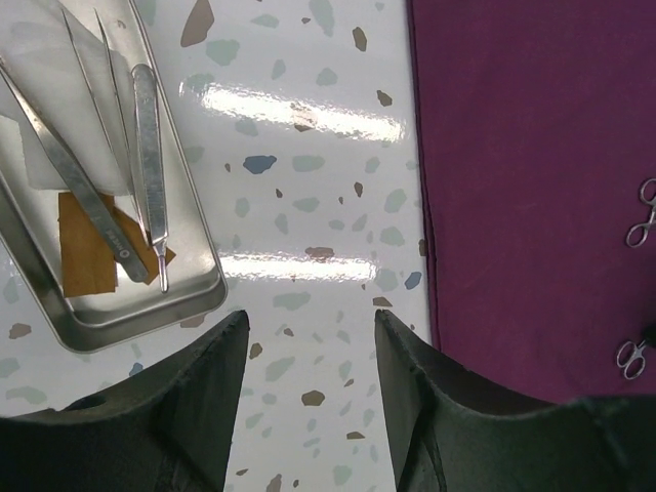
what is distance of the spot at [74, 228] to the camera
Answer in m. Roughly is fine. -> 0.21 metres from the camera.
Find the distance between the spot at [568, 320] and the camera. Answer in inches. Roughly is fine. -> 15 inches or so.
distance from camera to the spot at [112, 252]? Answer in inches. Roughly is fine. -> Around 9 inches.
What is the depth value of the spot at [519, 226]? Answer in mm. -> The spot at [519, 226] sits about 325 millimetres away.
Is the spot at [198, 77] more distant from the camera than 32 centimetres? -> No
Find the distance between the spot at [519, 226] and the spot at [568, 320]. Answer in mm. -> The distance is about 130 millimetres.
